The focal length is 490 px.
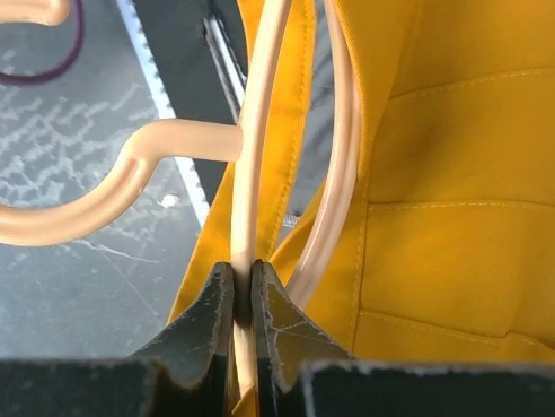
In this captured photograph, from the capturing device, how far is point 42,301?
1.346 ft

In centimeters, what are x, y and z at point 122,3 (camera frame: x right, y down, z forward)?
(-10.4, -13.6, 32.1)

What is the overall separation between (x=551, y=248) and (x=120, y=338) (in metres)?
0.295

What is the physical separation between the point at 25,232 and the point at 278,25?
0.083 meters

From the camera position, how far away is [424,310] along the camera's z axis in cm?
20.5

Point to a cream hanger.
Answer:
[196, 140]

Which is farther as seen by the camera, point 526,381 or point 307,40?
point 307,40

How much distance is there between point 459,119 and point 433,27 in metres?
0.041

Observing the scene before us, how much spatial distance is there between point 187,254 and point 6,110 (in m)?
0.223

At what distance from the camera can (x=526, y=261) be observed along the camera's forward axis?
0.194 meters

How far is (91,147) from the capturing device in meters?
0.353

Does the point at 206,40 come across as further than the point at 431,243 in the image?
Yes

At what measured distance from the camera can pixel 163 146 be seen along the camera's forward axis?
0.128m

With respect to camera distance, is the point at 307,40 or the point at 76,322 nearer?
the point at 307,40

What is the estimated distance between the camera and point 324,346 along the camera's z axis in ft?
0.273

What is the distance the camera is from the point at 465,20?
20.6cm

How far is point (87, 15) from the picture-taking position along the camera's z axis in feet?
1.114

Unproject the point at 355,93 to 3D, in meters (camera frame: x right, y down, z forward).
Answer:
(0.022, -0.032, 0.139)
